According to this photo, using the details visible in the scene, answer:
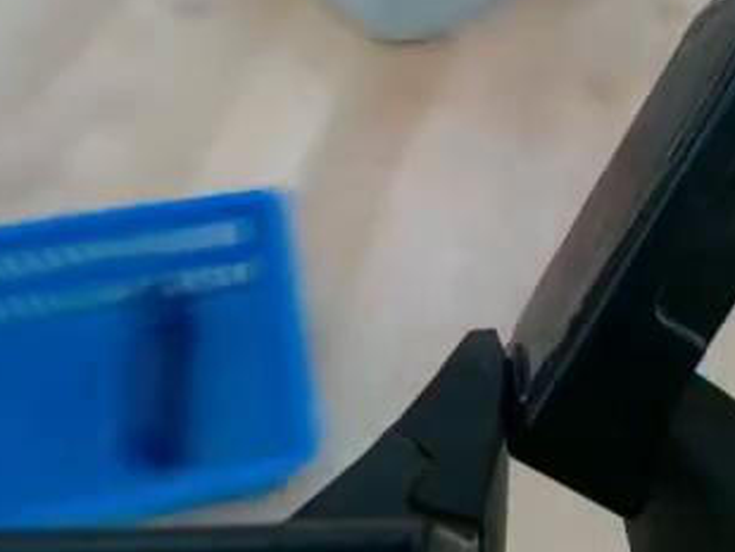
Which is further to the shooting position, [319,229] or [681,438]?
[319,229]

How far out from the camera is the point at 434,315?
34.7 centimetres

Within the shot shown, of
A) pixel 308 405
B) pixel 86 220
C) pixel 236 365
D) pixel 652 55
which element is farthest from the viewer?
pixel 652 55

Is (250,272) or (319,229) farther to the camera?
(319,229)

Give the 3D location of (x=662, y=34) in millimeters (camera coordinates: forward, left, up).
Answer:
(437, -177, 145)

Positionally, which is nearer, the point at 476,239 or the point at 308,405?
the point at 308,405

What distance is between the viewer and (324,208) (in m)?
0.378

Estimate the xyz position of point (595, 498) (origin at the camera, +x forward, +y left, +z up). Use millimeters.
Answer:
(81, -24, -24)

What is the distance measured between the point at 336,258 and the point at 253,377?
0.068 meters

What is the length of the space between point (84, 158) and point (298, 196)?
108mm

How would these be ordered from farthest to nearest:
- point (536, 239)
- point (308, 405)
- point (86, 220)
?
point (536, 239) → point (86, 220) → point (308, 405)

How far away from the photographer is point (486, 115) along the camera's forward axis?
0.407 meters

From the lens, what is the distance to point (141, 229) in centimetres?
31.2

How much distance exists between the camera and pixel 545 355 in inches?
3.19

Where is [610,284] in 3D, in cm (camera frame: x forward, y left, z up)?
(7.6, -2.5, -0.1)

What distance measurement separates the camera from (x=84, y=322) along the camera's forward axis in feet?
1.134

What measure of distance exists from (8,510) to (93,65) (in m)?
0.234

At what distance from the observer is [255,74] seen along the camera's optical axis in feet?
1.398

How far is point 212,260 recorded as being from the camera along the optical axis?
331 millimetres

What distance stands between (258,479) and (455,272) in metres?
0.140

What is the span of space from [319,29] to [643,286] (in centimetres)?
39.9

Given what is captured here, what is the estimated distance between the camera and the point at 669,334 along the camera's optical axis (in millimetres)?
75

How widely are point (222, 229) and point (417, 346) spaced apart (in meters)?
0.096
